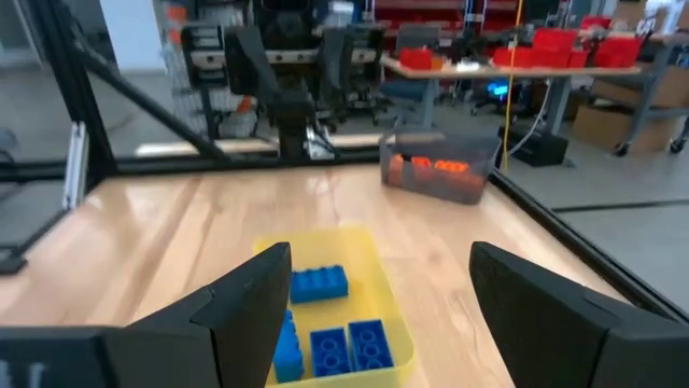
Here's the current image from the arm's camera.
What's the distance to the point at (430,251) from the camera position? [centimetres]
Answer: 45.9 centimetres
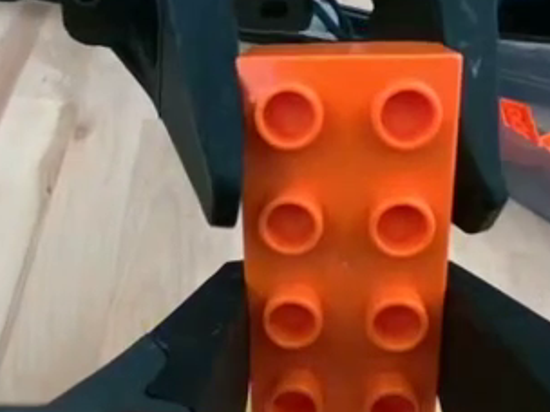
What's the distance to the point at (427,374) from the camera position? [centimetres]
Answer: 9.4 centimetres
